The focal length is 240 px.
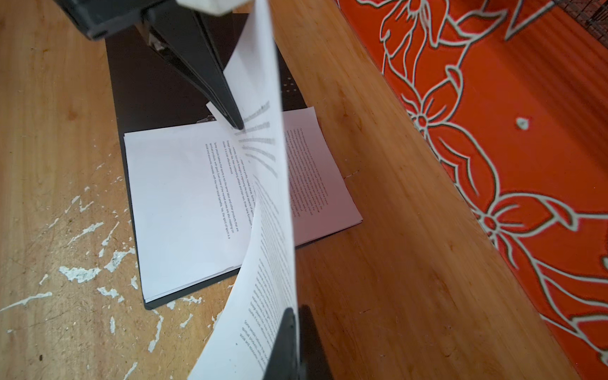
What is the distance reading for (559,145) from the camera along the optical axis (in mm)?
358

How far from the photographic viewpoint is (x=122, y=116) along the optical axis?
341 mm

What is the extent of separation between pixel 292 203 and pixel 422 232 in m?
0.228

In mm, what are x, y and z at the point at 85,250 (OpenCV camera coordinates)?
(-250, 65, 265)

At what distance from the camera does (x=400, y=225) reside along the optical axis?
0.401 meters

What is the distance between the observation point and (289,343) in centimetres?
7.4

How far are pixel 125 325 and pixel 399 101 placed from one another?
24.59 inches

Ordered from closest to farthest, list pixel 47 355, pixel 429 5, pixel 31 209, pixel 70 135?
pixel 47 355 → pixel 31 209 → pixel 70 135 → pixel 429 5

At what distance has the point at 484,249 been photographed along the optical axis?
1.413 ft

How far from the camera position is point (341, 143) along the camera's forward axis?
441 millimetres

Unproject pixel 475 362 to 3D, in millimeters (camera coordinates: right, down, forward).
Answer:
(237, 223, 343)

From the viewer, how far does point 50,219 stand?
26.7 cm

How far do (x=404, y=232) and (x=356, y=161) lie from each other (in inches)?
5.45

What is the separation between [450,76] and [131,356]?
629 mm

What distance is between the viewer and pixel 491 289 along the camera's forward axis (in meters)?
0.400

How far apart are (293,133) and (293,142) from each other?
0.017 metres

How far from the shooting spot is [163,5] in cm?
11.1

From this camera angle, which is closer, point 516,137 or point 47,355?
point 47,355

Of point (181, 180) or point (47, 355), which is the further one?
point (181, 180)

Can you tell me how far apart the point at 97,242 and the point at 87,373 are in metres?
0.121

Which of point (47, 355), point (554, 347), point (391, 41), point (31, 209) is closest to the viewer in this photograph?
point (47, 355)

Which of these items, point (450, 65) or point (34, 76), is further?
point (450, 65)

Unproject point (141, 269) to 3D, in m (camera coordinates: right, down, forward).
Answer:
(-0.187, 0.085, 0.269)
